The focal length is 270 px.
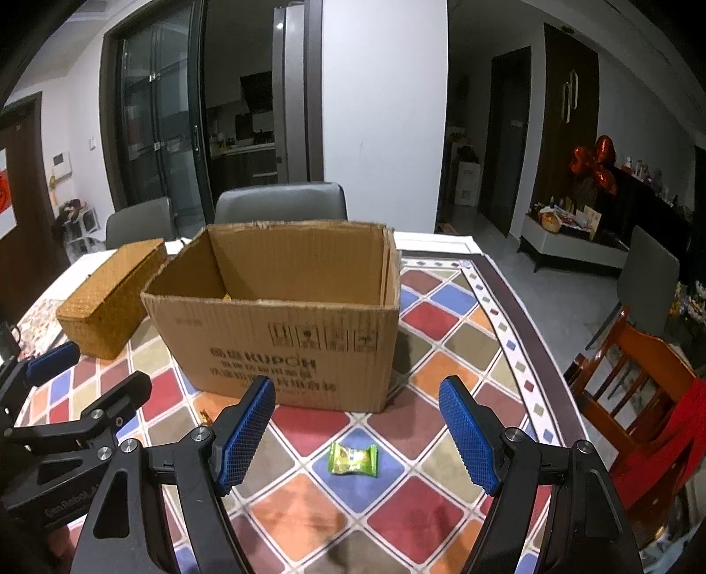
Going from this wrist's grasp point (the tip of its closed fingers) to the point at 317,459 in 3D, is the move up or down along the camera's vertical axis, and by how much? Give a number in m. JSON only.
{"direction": "down", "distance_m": 0.114}

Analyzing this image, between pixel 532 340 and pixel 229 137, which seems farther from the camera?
pixel 229 137

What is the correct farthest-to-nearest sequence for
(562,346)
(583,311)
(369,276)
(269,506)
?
(583,311) → (562,346) → (369,276) → (269,506)

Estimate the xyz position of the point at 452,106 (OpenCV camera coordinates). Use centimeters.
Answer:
(131.5, -272.9, 285.6)

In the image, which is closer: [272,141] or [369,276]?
[369,276]

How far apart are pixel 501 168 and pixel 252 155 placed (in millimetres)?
2954

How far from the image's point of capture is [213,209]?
1.453 m

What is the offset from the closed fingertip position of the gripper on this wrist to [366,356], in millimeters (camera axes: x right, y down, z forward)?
(6, 4, 78)

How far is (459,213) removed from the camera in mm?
2979

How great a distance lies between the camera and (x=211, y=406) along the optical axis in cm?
27.1

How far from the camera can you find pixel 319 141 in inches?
44.78

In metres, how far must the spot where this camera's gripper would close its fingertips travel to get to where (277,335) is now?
0.095

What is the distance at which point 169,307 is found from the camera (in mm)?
192

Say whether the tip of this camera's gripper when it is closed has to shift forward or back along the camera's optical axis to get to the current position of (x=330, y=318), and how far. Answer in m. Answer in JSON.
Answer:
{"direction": "forward", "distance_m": 0.055}

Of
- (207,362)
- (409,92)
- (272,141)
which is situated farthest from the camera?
(272,141)

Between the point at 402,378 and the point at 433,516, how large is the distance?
0.166 m

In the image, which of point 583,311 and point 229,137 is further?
point 229,137

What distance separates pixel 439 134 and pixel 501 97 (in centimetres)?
222.7

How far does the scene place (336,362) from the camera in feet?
0.704

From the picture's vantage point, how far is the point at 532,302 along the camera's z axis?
163.0 centimetres

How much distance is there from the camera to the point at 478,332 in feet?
1.221

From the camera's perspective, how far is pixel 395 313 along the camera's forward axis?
182 mm

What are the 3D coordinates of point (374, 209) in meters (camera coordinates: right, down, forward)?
(0.090, -0.491, 1.361)

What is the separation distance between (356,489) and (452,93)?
418.4 cm

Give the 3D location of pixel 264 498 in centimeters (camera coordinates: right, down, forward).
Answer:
(-8.6, 18.0, 19.5)

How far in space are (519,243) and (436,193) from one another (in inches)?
56.98

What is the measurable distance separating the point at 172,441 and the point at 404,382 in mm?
283
